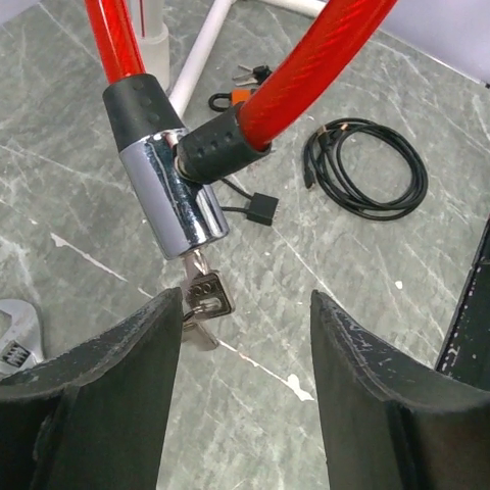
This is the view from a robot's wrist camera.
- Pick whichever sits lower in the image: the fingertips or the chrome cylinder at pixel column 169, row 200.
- In the image, the fingertips appear lower than the chrome cylinder at pixel column 169, row 200.
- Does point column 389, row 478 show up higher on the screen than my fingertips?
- No.
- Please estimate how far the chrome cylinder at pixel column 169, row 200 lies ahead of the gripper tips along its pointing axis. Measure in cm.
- Approx. 2 centimeters.
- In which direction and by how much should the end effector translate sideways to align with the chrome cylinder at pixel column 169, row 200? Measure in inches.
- 1 inch left.
